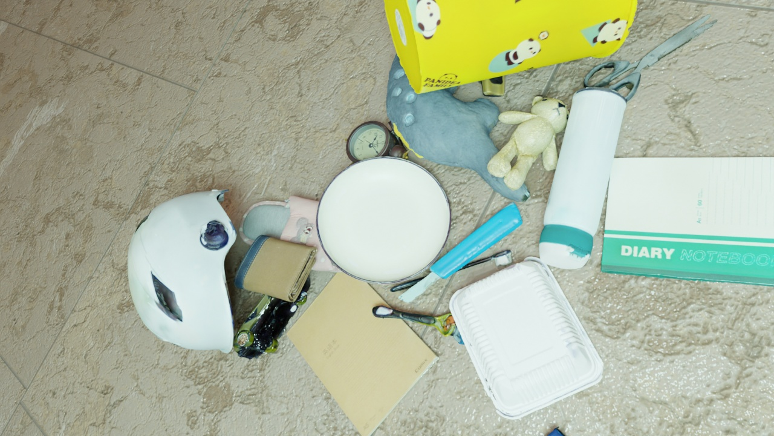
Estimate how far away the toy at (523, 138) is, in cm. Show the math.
Edge pixels: (538, 95), (516, 189)
Real span parallel to the image plane ≈ 12.6 cm
Apparent span = √((538 - 516)² + (189 - 95)²) = 97 px
Focal length ≈ 550 px
Distance = focal length × real span / apparent span = 550 × 12.6 / 97 = 71.4 cm
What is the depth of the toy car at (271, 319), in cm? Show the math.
Edge pixels: (309, 278), (239, 356)
Real span parallel to the image plane ≈ 15.9 cm
Apparent span = √((309 - 239)² + (356 - 278)²) = 105 px
Distance = focal length × real span / apparent span = 550 × 15.9 / 105 = 83.3 cm
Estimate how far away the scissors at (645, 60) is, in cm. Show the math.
Edge pixels: (583, 82), (716, 21)
Real span parallel to the image plane ≈ 19.3 cm
Apparent span = √((716 - 583)² + (82 - 21)²) = 146 px
Distance = focal length × real span / apparent span = 550 × 19.3 / 146 = 72.7 cm
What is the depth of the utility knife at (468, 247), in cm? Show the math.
Edge pixels: (400, 300), (519, 211)
Real span parallel to the image plane ≈ 19.9 cm
Apparent span = √((519 - 400)² + (300 - 211)²) = 149 px
Distance = focal length × real span / apparent span = 550 × 19.9 / 149 = 73.5 cm
